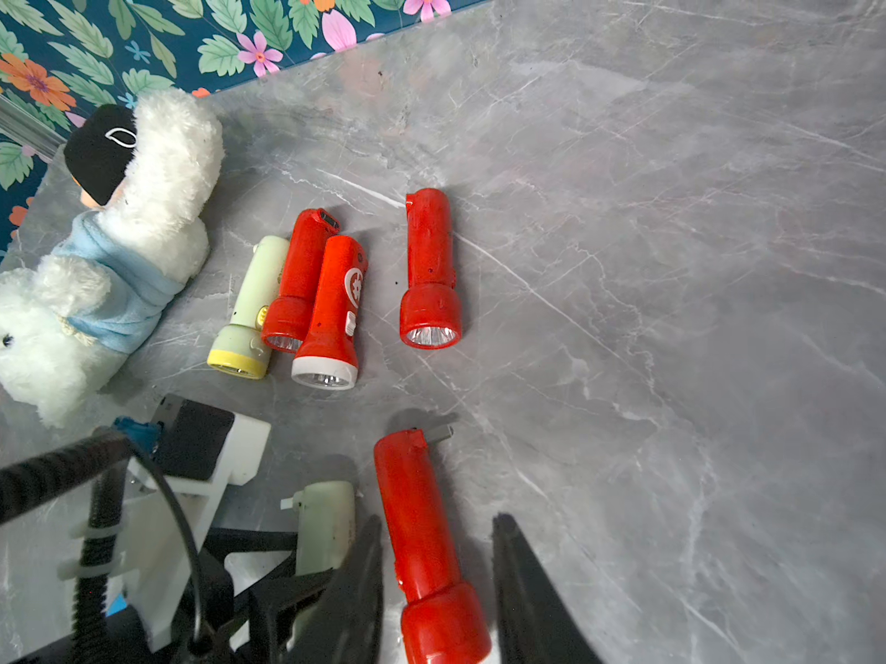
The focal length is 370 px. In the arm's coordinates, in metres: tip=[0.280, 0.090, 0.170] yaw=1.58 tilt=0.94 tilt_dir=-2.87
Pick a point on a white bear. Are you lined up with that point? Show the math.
White bear: at (109, 259)
Going straight down, the gripper lands at: (516, 518)
Offset right in the picture: about -0.317 m
Offset up in the picture: about 0.185 m
Picture right, in the arm's axes = (cos(yaw), sin(yaw)) = (cos(1.58), sin(1.58)) = (-0.009, 1.000)
Picture up, in the arm's axes = (-sin(yaw), cos(yaw)) = (-1.000, -0.009)
Move = offset right * picture right + offset up * picture up = -0.317 * (-0.009, 1.000) + 0.185 * (-1.000, -0.009) = (-0.182, -0.319) m
Target = tip + move = (0.280, 0.090) + (-0.182, -0.319) = (0.098, -0.229) m
Distance to move = sqrt((-0.182)^2 + (-0.319)^2) = 0.367 m
Lined up (within 0.02 m)? 0.367 >= 0.02, so no
